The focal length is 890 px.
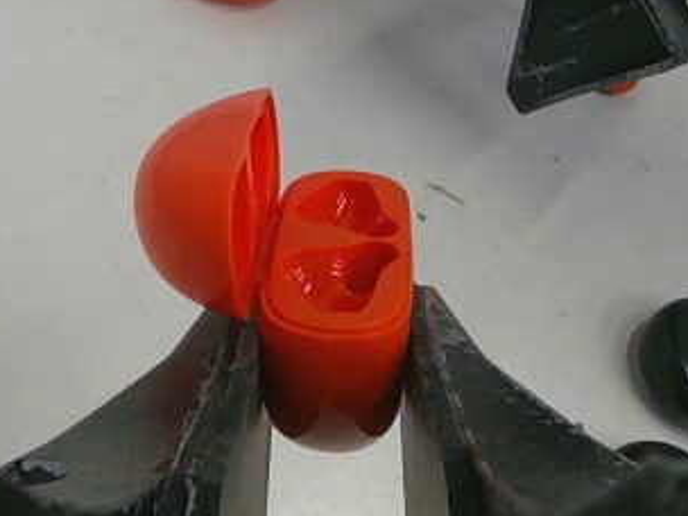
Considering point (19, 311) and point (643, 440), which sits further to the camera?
point (643, 440)

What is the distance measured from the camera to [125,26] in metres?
0.328

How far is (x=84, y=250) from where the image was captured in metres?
0.275

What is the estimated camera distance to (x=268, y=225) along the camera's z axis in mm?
132

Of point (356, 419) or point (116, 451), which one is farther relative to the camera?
point (356, 419)

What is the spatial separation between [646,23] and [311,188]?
0.610ft

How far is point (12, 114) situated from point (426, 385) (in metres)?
0.234

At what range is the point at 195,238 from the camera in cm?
11.5

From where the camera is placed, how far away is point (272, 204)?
0.447ft

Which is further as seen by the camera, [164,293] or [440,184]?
[440,184]

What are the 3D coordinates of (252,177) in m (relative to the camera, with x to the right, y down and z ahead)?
(-0.013, -0.011, 0.125)

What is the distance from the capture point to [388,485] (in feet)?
0.867

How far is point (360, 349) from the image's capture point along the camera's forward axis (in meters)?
0.113

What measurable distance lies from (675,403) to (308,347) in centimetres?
22.1

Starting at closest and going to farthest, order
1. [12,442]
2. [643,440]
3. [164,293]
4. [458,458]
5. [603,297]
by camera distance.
[458,458]
[12,442]
[164,293]
[643,440]
[603,297]

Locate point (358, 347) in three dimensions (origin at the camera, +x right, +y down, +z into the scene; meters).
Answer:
(0.002, 0.011, 0.113)

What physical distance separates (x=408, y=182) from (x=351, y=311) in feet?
0.695

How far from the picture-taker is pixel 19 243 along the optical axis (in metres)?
0.269

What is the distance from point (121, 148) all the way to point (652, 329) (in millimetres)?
193

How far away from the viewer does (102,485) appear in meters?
0.070

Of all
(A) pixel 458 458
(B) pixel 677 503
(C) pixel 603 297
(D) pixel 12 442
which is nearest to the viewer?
(B) pixel 677 503

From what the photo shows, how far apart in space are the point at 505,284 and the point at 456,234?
0.025 meters

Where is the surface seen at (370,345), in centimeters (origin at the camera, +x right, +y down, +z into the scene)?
(0.3, 1.1, 11.3)
